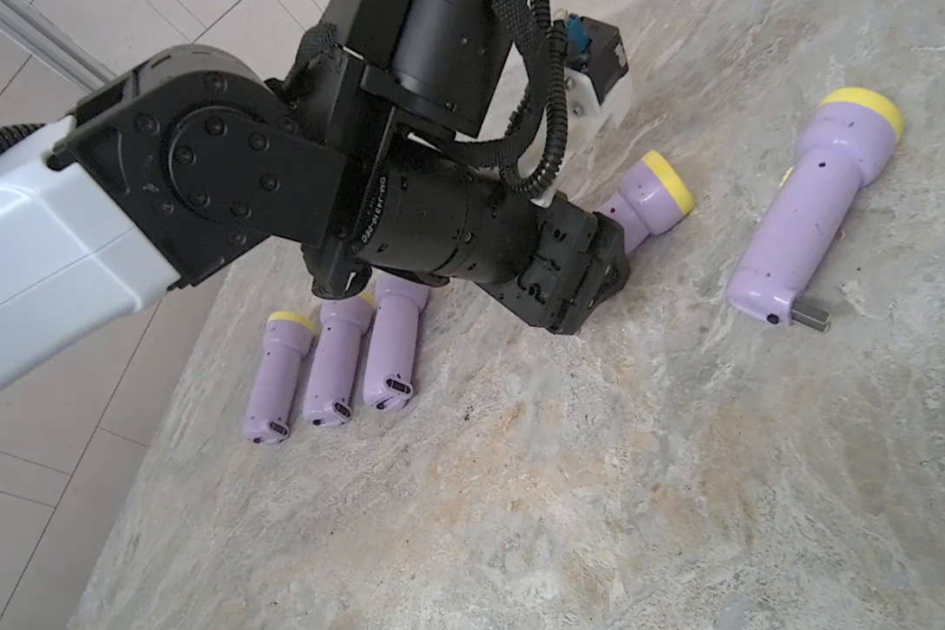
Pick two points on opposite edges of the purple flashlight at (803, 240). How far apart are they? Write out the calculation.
Physical span: about 12.5 cm
Opposite edges: (771, 324), (861, 89)
Apparent span = sqrt((861 - 771)^2 + (324 - 89)^2) = 252 px
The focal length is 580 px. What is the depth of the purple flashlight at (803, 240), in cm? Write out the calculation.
Depth = focal length * physical span / apparent span = 580 * 12.5 / 252 = 28.8 cm
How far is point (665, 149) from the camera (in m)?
0.434
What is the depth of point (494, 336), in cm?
44.8
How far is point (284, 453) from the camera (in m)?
0.539
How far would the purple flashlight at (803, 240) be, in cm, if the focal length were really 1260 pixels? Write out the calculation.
Depth = focal length * physical span / apparent span = 1260 * 12.5 / 252 = 62.5 cm
